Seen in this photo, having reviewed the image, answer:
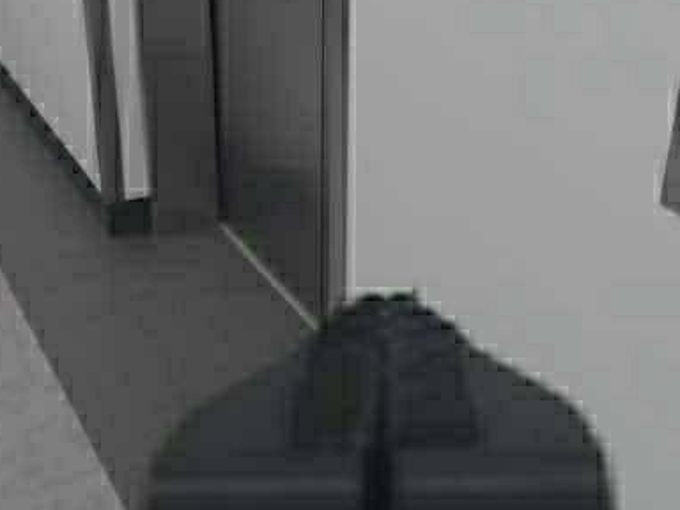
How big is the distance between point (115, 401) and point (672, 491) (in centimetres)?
129.9

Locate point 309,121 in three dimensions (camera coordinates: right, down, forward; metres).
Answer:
(-0.057, -0.248, 2.142)

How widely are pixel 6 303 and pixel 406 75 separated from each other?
1.358m

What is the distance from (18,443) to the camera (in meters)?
1.962

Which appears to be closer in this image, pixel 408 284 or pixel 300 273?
pixel 408 284

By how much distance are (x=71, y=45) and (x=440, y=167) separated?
62.58 inches

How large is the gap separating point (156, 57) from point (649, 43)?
172.4 centimetres

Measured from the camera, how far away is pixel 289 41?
2151mm

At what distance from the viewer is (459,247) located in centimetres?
123.8

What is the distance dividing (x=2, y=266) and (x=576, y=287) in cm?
171.0

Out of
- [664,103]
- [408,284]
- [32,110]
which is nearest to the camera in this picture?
[664,103]

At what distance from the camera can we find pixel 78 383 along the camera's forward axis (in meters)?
2.125

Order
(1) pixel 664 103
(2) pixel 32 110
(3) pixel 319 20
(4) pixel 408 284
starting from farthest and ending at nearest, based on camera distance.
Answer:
(2) pixel 32 110 > (3) pixel 319 20 > (4) pixel 408 284 > (1) pixel 664 103

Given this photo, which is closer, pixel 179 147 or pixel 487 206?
pixel 487 206

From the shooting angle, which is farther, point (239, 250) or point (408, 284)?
point (239, 250)

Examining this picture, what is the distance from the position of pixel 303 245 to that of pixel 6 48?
1.422 metres

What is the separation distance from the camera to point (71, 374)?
2.149 meters

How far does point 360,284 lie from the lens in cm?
146.2

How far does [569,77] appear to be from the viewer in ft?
3.290

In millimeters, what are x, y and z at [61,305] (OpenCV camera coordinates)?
(-561, 102, 2364)

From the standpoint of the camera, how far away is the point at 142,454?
194.0 centimetres

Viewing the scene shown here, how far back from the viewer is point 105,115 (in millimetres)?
2527

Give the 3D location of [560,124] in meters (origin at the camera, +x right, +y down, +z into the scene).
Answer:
(0.199, -0.118, 1.028)
